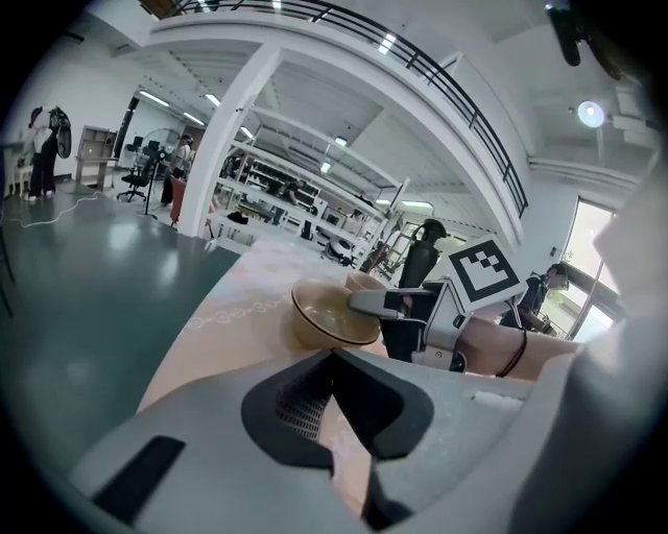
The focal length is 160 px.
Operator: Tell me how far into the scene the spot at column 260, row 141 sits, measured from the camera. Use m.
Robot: The spot at column 260, row 141 has a depth from the camera of 4.686 m.
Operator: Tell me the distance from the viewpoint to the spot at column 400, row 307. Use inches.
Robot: Along the camera's viewing axis, the spot at column 400, row 307 is 6.3 in out.
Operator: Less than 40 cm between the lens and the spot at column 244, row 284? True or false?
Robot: True
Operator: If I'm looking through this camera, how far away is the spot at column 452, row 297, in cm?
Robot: The camera is separated from the spot at column 452, row 297 by 11.5 cm.
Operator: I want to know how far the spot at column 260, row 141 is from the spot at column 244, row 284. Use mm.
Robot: The 3D distance between the spot at column 260, row 141 and the spot at column 244, row 284 comes to 7060 mm.
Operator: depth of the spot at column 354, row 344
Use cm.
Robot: From the viewpoint of this photo, the spot at column 354, row 344 is 14.7 cm away.
